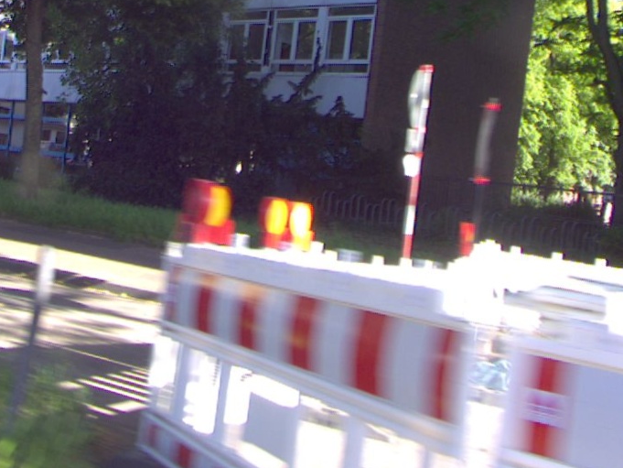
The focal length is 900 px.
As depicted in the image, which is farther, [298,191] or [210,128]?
[298,191]

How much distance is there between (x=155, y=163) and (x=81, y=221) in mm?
10541

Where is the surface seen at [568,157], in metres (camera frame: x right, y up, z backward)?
(12.36, 3.73, -47.54)

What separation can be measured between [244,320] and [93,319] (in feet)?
19.4

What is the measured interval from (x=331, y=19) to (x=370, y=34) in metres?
1.77

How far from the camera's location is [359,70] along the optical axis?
3358 cm

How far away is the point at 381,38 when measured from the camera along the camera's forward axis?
3025 centimetres

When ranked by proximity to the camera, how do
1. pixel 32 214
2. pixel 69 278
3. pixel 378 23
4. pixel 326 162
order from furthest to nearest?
1. pixel 378 23
2. pixel 326 162
3. pixel 32 214
4. pixel 69 278

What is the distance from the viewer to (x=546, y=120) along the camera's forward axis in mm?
47616

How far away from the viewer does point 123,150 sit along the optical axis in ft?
90.4

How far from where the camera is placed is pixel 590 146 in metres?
50.4

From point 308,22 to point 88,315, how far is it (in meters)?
24.2

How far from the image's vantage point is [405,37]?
103 feet

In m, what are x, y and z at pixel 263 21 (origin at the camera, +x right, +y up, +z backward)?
(-1.80, 7.53, -33.26)

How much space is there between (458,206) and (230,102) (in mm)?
8338

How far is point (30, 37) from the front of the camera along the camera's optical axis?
750 inches

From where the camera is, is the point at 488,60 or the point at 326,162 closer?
the point at 326,162

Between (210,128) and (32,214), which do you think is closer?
(32,214)

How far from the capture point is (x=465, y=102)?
35073 mm

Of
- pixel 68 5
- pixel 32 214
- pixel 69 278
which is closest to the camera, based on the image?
pixel 69 278

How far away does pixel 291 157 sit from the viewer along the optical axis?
91.5 ft

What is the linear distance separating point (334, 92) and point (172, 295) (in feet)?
90.7

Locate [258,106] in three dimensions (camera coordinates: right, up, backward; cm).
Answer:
(-159, 361, -2670)
